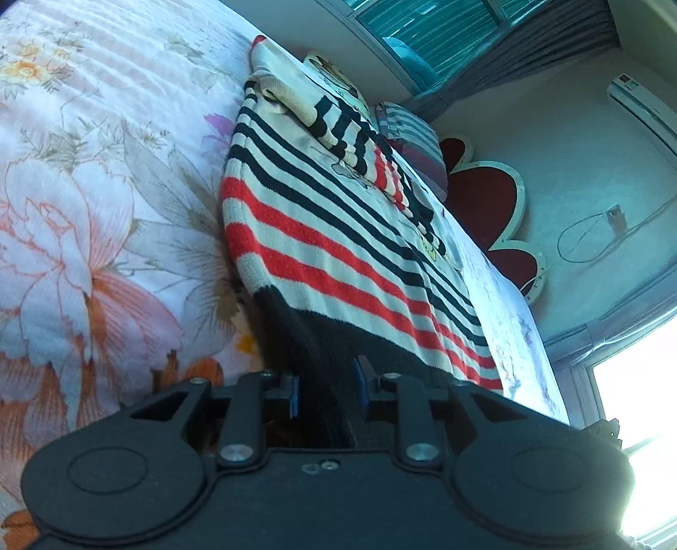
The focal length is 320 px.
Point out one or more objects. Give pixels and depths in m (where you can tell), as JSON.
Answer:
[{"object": "red flower-shaped headboard", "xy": [486, 198], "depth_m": 1.683}, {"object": "small knitted sweater", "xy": [338, 236]}, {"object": "striped pillow", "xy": [410, 131], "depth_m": 1.559}, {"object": "floral bedsheet", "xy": [85, 190]}]

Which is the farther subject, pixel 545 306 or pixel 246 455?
pixel 545 306

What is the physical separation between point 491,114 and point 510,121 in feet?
0.573

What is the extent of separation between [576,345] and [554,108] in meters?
1.629

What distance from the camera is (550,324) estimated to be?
4.135 ft

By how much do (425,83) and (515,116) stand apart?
0.697 m

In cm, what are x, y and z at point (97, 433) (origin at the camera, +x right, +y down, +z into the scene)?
(-5.7, 3.6, 5.6)

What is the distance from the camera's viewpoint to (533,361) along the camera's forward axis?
81.6cm

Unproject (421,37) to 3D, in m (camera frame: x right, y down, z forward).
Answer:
(0.685, -1.879, 1.708)

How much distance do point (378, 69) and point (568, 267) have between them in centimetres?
160.3

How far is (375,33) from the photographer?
4.793 feet

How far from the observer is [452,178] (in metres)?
1.889

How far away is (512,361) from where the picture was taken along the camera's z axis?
538 millimetres

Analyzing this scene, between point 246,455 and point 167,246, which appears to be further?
point 167,246

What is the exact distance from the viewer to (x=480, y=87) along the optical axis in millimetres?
1678

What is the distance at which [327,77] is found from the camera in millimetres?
1221

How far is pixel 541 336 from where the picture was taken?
1.260 metres

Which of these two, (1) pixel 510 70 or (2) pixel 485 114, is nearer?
(1) pixel 510 70
